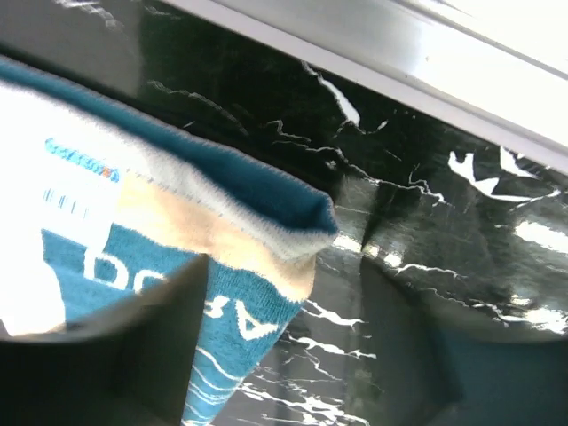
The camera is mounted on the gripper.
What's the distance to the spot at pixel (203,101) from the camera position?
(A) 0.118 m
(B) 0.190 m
(A)
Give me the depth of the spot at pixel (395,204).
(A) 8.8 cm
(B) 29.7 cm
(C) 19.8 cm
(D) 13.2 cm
(D)
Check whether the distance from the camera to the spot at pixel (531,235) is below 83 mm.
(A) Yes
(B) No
(B)
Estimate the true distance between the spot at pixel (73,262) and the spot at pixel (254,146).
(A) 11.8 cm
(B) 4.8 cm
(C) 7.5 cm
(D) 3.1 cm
(A)
